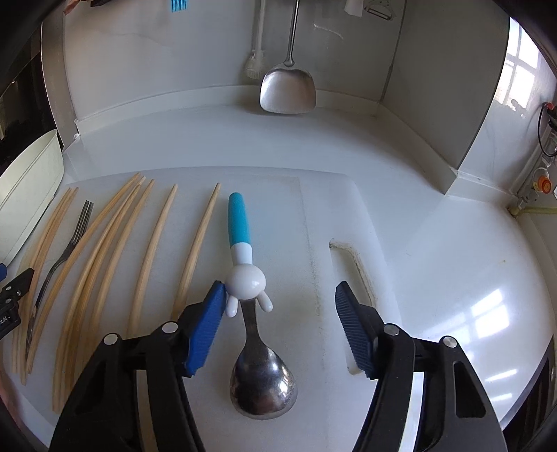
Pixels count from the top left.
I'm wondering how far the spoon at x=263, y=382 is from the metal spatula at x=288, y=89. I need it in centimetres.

37 centimetres

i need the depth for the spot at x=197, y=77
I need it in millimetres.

313 millimetres

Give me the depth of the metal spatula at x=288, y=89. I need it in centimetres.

29 centimetres

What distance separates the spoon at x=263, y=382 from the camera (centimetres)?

8 centimetres

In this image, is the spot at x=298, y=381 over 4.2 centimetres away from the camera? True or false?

True

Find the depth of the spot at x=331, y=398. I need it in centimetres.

9 centimetres

